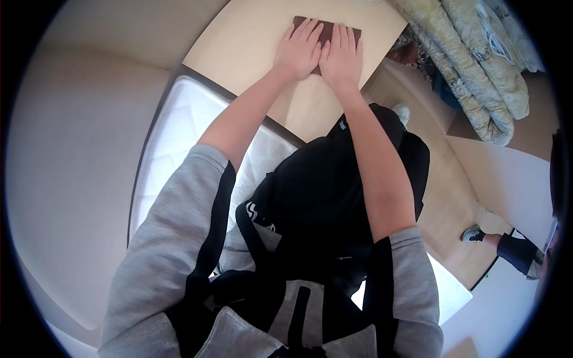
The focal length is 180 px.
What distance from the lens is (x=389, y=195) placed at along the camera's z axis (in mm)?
195

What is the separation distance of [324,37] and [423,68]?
0.692 m

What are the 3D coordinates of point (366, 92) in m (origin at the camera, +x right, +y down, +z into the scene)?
(0.406, -0.411, 0.778)

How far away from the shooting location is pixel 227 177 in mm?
193

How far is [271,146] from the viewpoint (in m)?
0.396

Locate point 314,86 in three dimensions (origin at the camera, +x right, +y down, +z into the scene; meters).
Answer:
(0.062, -0.185, 0.347)

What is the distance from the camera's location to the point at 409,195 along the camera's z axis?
0.191 meters

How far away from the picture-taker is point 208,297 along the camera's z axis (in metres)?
0.151

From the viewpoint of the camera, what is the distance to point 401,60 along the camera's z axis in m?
0.522

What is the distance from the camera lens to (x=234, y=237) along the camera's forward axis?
14.61 inches

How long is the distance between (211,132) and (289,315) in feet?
0.766

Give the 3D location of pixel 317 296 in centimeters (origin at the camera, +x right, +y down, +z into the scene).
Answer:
(4.3, 15.6, 19.7)

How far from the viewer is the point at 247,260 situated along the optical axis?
1.041 ft

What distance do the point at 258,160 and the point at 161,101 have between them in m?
0.317

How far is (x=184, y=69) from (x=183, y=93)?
0.219ft

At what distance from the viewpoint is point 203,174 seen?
0.168 metres
